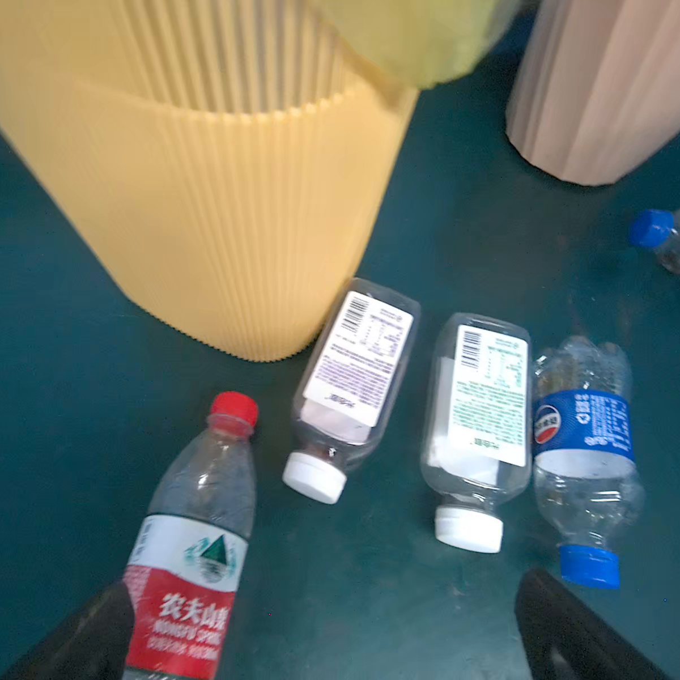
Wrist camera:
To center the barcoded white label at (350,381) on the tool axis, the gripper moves 2.5 centimetres to the right and 3.5 centimetres down.
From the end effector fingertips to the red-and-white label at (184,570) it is 12.2 centimetres.
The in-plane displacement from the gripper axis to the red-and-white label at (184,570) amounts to 6.4 centimetres to the left and 7.8 centimetres down.
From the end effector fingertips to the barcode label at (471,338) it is 23.3 centimetres.
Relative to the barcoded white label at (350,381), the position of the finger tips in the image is lower.
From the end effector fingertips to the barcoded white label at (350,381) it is 17.6 centimetres.
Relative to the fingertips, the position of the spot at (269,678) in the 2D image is lower.
